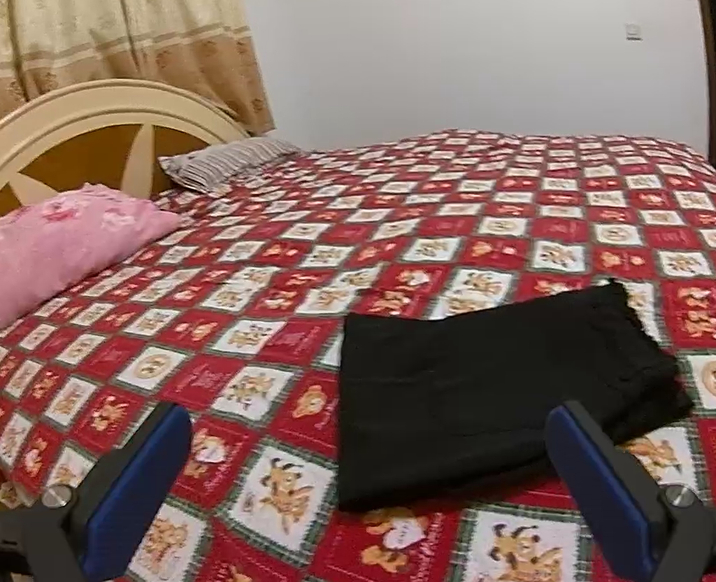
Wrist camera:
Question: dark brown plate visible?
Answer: no

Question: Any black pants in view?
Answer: yes

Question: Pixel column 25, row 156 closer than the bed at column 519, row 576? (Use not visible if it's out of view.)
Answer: no

